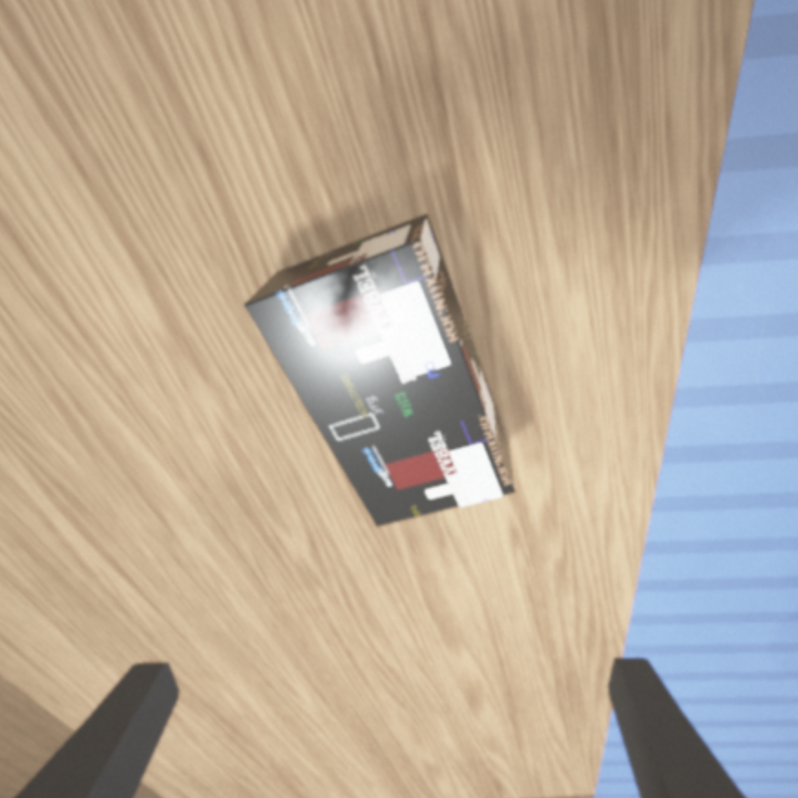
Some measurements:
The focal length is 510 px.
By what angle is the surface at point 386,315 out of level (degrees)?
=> 0
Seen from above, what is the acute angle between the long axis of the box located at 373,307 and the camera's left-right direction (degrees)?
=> 67
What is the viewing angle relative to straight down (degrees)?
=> 31
